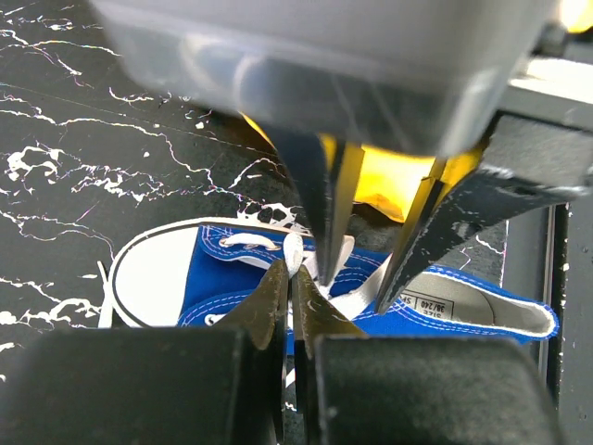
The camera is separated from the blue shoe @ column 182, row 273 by 21.7 cm.
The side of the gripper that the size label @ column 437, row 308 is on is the right.
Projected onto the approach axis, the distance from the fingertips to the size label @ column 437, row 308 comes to 3.2 cm.
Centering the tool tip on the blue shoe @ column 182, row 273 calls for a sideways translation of 6.8 cm left.
